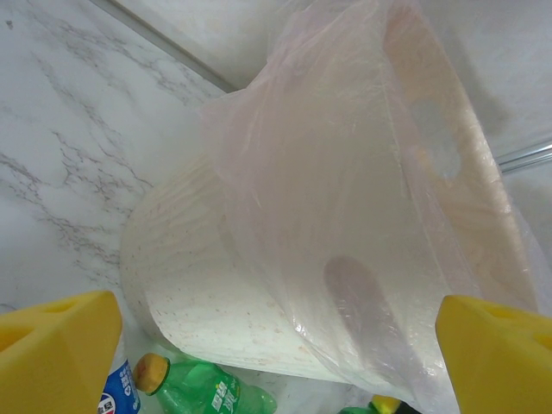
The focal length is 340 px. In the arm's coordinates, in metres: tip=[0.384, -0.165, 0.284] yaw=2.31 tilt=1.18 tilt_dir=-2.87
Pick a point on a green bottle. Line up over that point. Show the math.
Green bottle: pixel (191, 385)
Spot straight below the gripper: (24, 345)
Gap right in the picture ≈ 0.127 m
Gap up in the picture ≈ -0.028 m
Picture right, in the arm's axes = (cos(yaw), sin(yaw)) = (cos(2.31), sin(2.31)) = (-0.674, 0.739)
Picture up, in the arm's axes = (-sin(yaw), cos(yaw)) = (-0.739, -0.674)
Move = gap right · picture right + gap up · picture up = 0.127 · (-0.674, 0.739) + (-0.028) · (-0.739, -0.674) = (-0.065, 0.113) m
Goal = tip + move = (0.384, -0.165) + (-0.065, 0.113) = (0.319, -0.052) m
Length of the move = √((-0.065)² + 0.113²) = 0.130 m
Lined up before the move (within 0.02 m)? 0.130 ≥ 0.02, so no
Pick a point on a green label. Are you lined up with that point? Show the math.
Green label: pixel (222, 394)
Spot straight below the gripper: (24, 345)
Gap right in the picture ≈ 0.153 m
Gap up in the picture ≈ -0.035 m
Picture right, in the arm's axes = (cos(yaw), sin(yaw)) = (cos(2.31), sin(2.31)) = (-0.674, 0.739)
Picture up, in the arm's axes = (-sin(yaw), cos(yaw)) = (-0.739, -0.674)
Move = gap right · picture right + gap up · picture up = 0.153 · (-0.674, 0.739) + (-0.035) · (-0.739, -0.674) = (-0.077, 0.137) m
Goal = tip + move = (0.384, -0.165) + (-0.077, 0.137) = (0.307, -0.028) m
Length of the move = √((-0.077)² + 0.137²) = 0.157 m
Lined up (within 0.02 m)? 0.157 ≥ 0.02, so no
